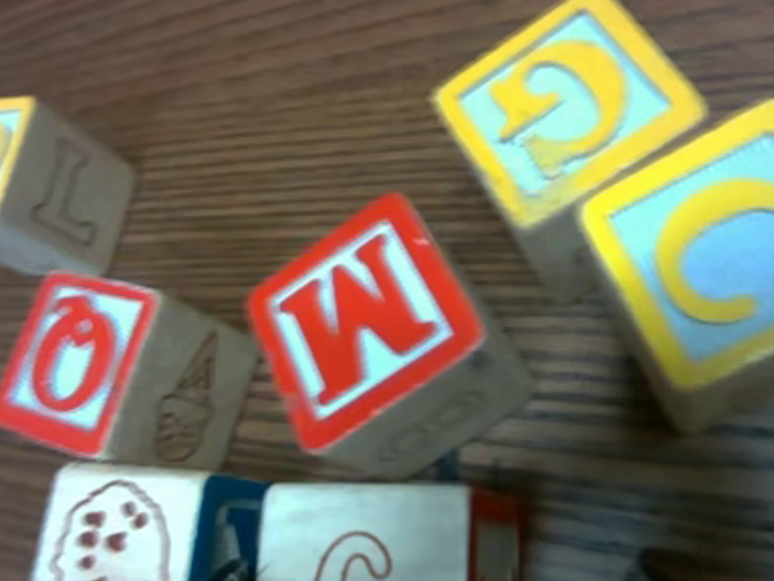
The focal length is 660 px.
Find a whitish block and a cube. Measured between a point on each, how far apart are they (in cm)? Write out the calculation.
Whitish block: pixel (23, 188), depth ≈ 13.8 cm
Cube: pixel (573, 99), depth ≈ 9.4 cm
Gap in the image plane ≈ 10.8 cm
Depth gap = 13.8 − 9.4 = 4.4 cm
Distance = √(gap in the image plane² + depth gap²) = √(10.8² + 4.4²) = 11.7 cm
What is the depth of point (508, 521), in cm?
10.2
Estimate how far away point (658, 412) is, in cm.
10.7
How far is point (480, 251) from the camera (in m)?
0.127
